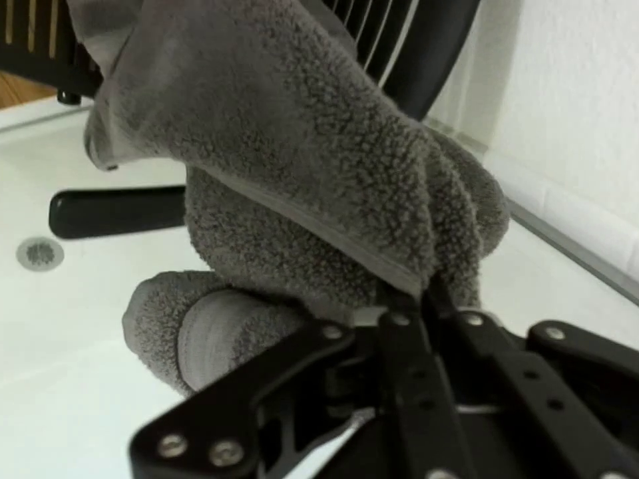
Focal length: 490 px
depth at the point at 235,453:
0.09 metres
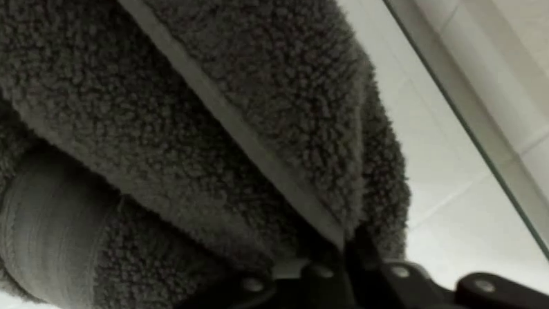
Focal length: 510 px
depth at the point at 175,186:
0.14 metres
